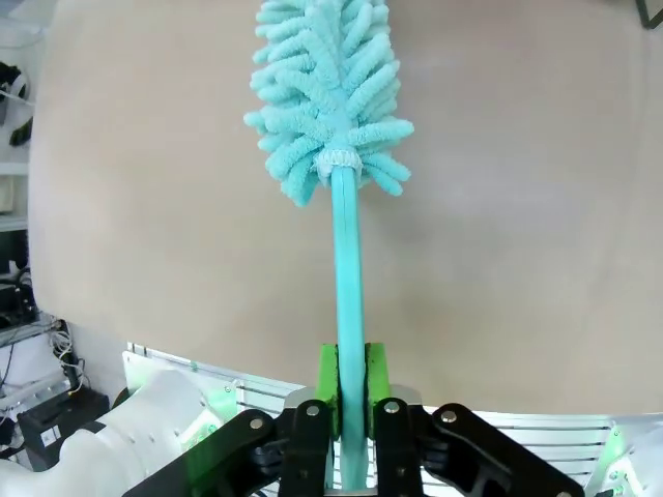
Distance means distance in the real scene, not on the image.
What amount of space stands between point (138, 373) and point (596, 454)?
771 mm

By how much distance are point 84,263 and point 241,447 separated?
0.441 m

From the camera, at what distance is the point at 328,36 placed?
0.126m

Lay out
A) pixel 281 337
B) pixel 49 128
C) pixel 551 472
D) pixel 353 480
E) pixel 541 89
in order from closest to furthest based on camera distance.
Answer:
pixel 551 472 → pixel 353 480 → pixel 541 89 → pixel 281 337 → pixel 49 128

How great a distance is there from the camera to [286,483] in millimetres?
76

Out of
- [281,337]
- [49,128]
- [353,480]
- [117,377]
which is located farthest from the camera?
[117,377]

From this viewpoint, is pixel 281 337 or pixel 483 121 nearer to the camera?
pixel 483 121

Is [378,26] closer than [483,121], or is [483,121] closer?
[378,26]

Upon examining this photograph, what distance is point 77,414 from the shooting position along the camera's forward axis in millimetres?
1433

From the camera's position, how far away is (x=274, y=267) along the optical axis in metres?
0.348

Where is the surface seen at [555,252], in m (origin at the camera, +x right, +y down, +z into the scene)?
(0.195, -0.005, 0.282)

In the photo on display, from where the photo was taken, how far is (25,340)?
1.435 metres

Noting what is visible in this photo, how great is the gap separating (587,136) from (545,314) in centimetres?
16.4

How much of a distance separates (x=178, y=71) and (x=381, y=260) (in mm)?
291

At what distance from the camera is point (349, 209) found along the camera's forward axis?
13.0cm

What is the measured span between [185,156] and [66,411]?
5.911 ft

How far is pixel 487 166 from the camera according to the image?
288 millimetres

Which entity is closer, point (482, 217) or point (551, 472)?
point (551, 472)

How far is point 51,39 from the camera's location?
393mm

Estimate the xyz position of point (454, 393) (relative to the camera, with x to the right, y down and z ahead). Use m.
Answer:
(0.117, 0.128, 0.321)

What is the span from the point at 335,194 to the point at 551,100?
0.259 meters

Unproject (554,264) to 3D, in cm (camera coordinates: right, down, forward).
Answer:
(19.5, 0.6, 28.3)

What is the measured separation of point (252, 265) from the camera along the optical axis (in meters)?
0.353
